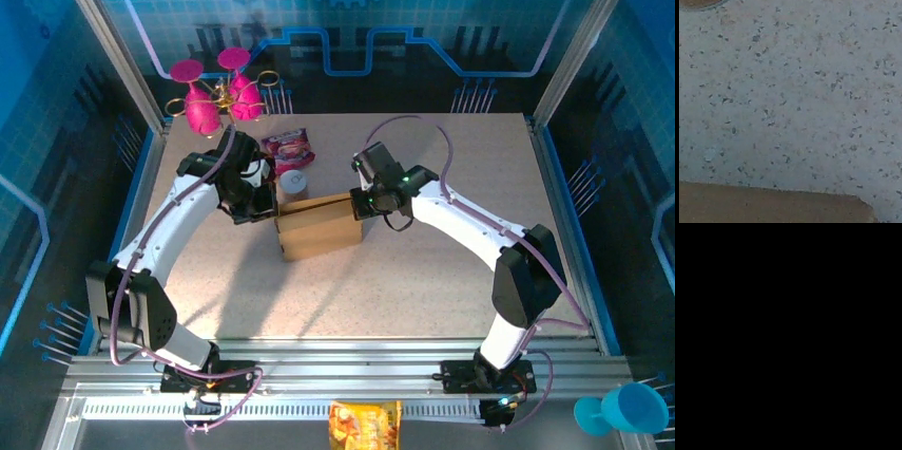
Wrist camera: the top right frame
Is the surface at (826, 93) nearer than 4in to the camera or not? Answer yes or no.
no
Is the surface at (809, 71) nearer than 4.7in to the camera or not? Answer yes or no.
no
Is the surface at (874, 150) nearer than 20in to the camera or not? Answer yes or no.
yes
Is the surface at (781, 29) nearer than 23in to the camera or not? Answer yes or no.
yes
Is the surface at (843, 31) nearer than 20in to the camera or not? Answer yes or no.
yes
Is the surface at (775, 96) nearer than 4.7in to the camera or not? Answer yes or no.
no
